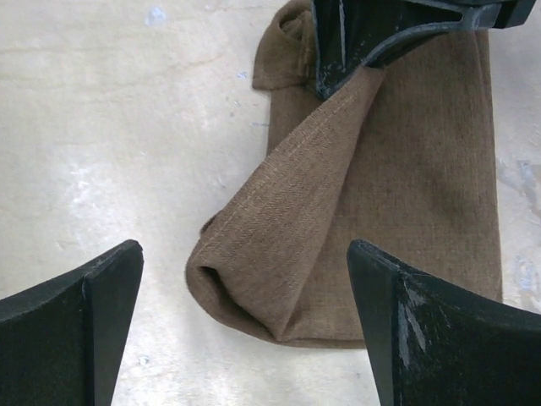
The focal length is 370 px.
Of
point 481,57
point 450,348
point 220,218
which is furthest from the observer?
point 481,57

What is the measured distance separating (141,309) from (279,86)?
0.601 ft

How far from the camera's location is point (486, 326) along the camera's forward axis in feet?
0.219

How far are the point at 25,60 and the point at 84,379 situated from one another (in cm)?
27.3

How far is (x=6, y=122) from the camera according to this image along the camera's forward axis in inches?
10.19

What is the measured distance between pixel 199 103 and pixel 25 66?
0.451 feet

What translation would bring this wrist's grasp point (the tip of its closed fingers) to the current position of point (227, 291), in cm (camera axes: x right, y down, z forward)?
(-1.1, 2.6, 3.2)

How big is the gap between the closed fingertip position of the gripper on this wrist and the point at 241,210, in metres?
0.021

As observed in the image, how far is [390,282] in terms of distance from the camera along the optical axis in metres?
0.109

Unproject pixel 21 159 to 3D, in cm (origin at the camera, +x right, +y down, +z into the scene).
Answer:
(-18.0, -3.2, 25.4)

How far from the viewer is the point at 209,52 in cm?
27.7

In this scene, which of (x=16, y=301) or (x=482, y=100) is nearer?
(x=16, y=301)

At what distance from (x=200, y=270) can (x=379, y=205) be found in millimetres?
137

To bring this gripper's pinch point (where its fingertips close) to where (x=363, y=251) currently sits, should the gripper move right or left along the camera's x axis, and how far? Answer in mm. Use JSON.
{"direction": "right", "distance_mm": 44}

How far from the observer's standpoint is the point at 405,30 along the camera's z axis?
0.181 metres

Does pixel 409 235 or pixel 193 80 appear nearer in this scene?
pixel 409 235

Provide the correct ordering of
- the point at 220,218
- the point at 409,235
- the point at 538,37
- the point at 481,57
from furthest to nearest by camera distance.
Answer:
the point at 538,37 > the point at 481,57 > the point at 409,235 > the point at 220,218

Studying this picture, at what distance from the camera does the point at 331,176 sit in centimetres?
19.2

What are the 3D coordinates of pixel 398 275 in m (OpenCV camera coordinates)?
(0.036, 0.020, 0.105)

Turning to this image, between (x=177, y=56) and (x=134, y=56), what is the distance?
0.033 meters

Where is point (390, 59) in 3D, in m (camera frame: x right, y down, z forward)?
(0.069, -0.083, 0.217)

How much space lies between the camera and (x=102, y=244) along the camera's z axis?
24.5 centimetres

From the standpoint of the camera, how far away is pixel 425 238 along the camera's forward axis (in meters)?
0.241

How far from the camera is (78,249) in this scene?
24.4cm

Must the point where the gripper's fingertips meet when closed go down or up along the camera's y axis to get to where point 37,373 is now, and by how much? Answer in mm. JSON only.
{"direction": "down", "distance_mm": 18}

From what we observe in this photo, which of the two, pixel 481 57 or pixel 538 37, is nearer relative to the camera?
pixel 481 57

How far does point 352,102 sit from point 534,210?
6.67 inches
